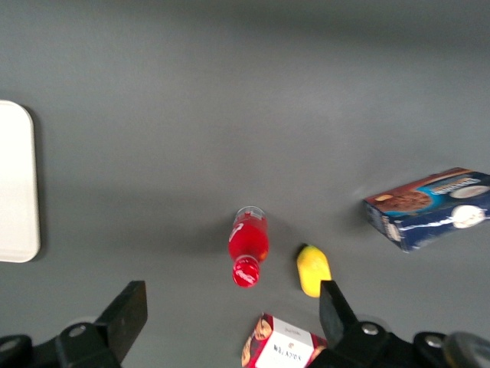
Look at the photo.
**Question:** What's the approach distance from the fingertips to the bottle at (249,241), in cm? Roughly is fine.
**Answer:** 20 cm forward.

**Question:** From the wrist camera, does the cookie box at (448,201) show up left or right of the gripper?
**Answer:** Easy: right.

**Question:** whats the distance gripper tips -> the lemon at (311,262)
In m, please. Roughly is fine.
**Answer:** Something like 0.33 m.

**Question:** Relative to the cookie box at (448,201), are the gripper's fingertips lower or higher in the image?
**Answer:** In the image, the gripper's fingertips appear lower than the cookie box at (448,201).

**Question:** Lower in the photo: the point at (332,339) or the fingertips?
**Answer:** The point at (332,339) is lower in the photo.

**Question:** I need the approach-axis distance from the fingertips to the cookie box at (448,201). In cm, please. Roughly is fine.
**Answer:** Roughly 22 cm.

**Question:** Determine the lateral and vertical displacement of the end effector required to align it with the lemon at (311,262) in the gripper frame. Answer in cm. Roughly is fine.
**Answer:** The gripper should go 11 cm right and 11 cm down.

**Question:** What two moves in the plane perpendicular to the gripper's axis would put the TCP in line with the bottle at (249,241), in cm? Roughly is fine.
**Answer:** Move 1 cm right and 4 cm down.

